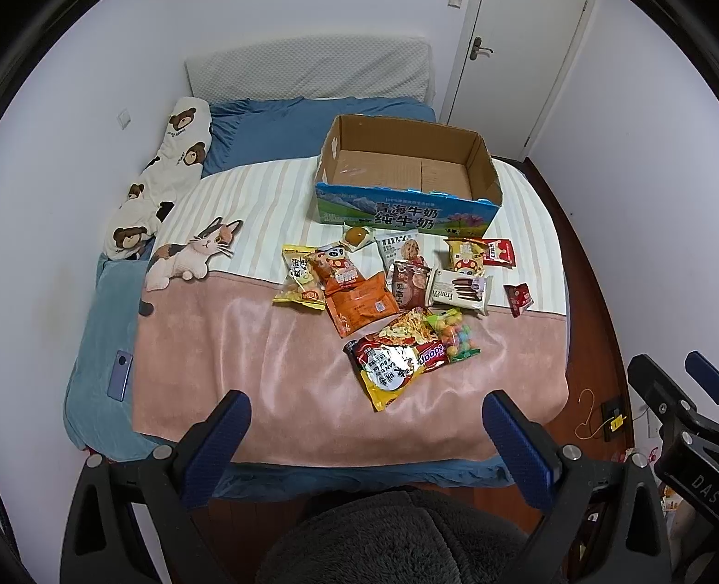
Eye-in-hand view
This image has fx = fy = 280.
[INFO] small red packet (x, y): [518, 297]
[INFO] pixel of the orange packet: [363, 307]
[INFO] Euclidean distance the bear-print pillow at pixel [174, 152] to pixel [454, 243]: 53.5 in
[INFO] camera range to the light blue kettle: not in frame
